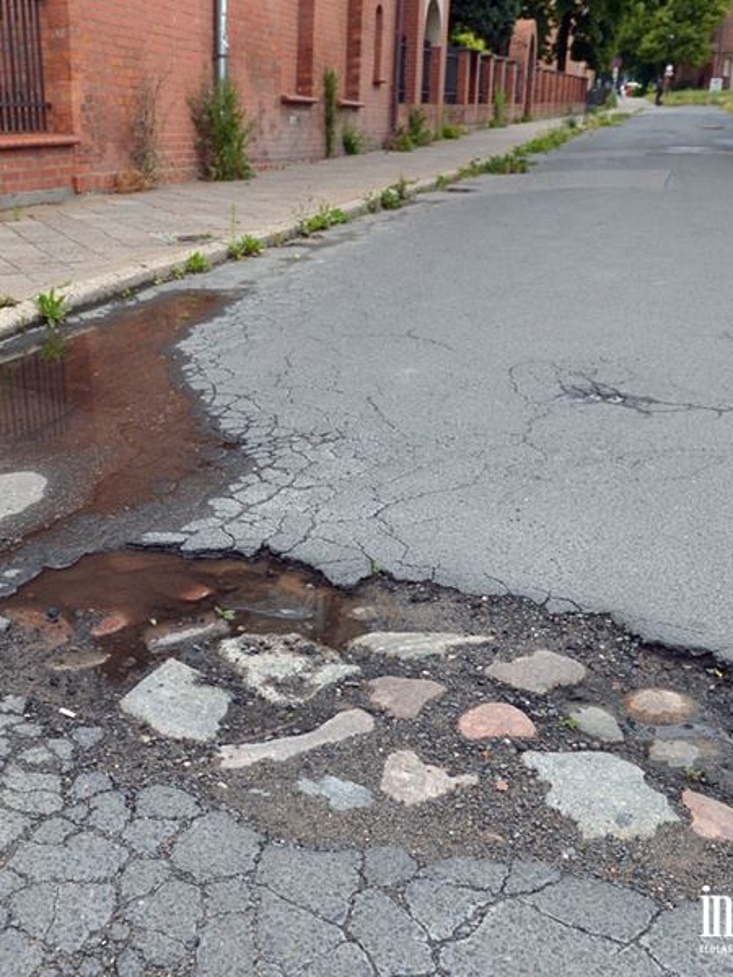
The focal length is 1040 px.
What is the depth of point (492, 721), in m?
2.523
